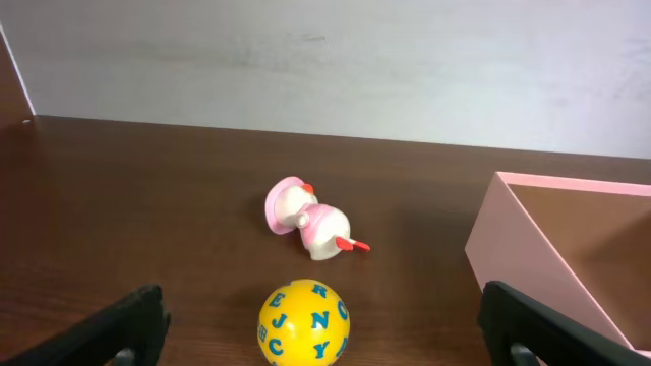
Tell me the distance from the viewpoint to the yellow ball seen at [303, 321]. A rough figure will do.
Its depth is about 22 centimetres.
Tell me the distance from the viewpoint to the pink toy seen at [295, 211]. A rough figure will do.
Its depth is about 35 centimetres.
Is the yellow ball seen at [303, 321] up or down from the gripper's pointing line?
You'd move down.
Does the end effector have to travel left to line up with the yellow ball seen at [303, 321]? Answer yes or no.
yes
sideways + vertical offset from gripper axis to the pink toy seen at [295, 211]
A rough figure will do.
You'd move 3 centimetres to the left and 11 centimetres down.
